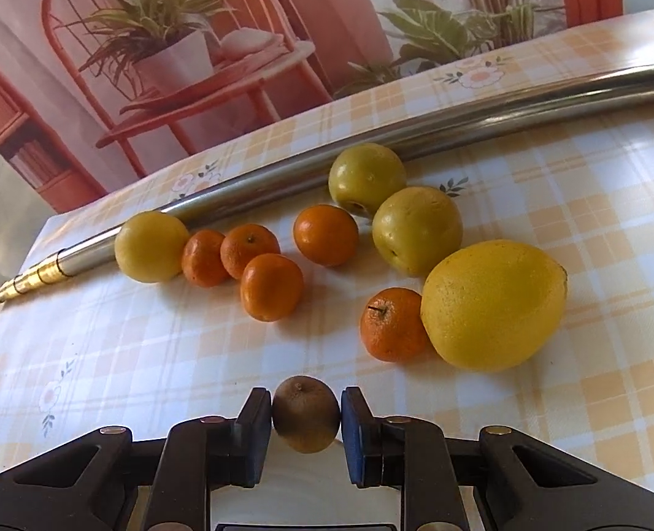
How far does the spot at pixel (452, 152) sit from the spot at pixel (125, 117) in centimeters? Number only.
69.0
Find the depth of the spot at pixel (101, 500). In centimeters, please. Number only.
6.3
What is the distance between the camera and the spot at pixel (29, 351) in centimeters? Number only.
37.7
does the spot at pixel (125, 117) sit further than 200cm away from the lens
No
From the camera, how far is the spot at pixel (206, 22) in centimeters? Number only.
62.9
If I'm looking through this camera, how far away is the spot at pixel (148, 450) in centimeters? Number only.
8.5
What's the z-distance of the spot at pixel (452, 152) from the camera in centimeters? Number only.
29.9
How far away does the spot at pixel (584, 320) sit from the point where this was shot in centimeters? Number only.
18.9
